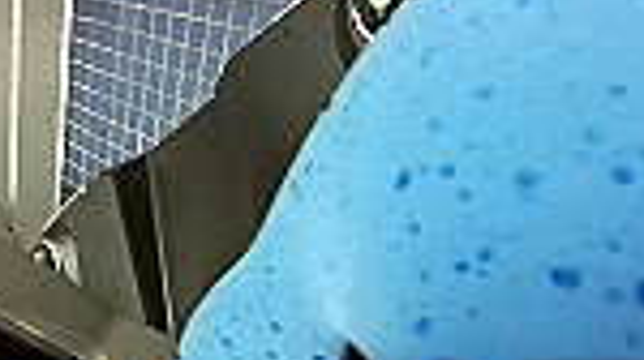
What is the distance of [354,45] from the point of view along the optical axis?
24.9 centimetres

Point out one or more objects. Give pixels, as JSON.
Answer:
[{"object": "blue sponge", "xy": [491, 195]}]

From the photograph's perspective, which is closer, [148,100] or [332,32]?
[332,32]

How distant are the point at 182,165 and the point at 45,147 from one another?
0.754 meters

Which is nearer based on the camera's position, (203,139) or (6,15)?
(203,139)

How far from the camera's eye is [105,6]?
0.794 metres

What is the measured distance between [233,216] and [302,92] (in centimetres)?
14.9

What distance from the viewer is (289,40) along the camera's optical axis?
0.281 metres

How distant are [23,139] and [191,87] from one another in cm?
54.1

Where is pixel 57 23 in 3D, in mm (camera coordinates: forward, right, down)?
(861, -605, -359)

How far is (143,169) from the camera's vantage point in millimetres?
447

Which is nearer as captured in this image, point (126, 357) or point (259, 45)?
point (126, 357)

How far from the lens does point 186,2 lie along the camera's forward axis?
67.9 centimetres

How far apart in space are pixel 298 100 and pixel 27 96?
0.927 m

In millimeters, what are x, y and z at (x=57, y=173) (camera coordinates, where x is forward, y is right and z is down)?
(964, -678, -16)

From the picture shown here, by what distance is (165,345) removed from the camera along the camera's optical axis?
234 mm

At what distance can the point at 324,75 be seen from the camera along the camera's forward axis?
264 millimetres

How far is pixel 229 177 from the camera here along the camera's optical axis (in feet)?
1.204
